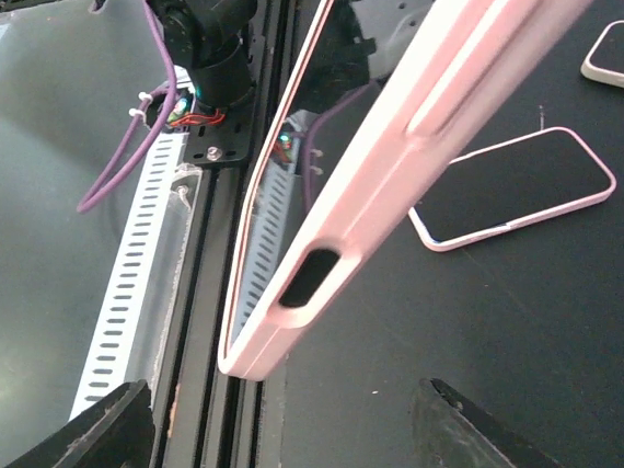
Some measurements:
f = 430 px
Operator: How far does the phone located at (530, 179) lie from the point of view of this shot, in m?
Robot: 0.353
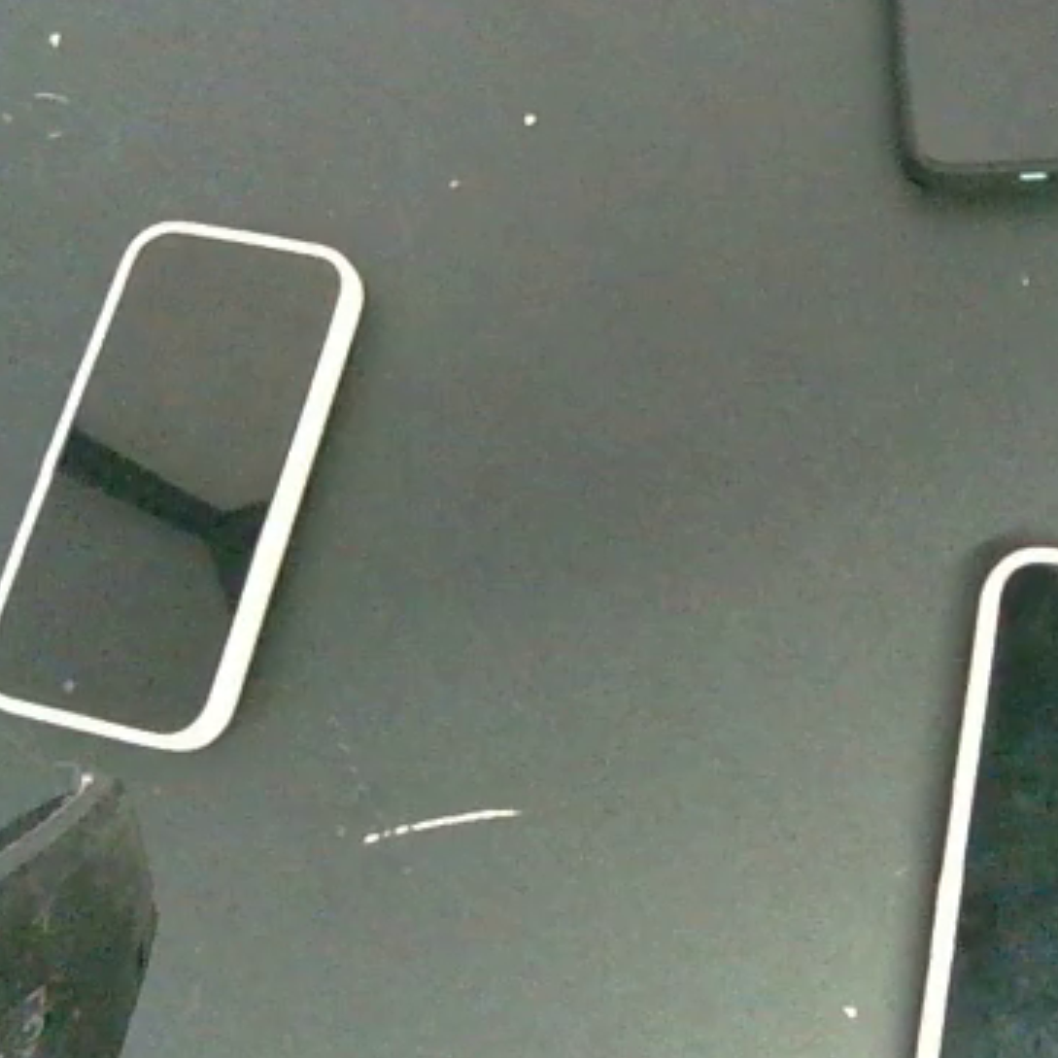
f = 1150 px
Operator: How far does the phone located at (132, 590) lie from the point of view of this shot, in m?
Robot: 0.326
